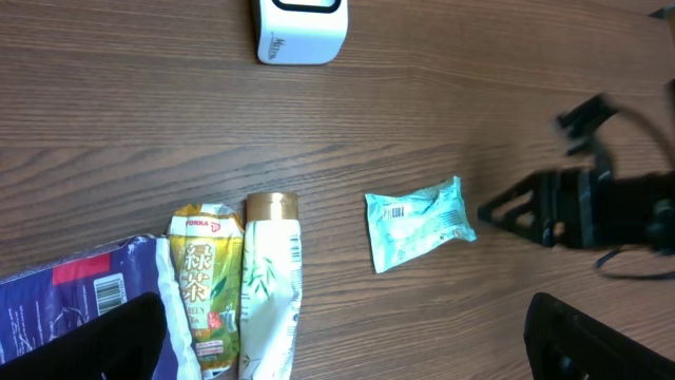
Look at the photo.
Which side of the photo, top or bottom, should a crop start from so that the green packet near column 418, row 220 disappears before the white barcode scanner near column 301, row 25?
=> bottom
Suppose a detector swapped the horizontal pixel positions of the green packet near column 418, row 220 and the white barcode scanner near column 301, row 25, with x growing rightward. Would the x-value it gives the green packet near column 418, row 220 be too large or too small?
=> too small
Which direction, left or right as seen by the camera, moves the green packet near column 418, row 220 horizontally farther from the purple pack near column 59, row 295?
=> right
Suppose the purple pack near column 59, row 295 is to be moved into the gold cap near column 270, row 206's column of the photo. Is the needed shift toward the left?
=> no
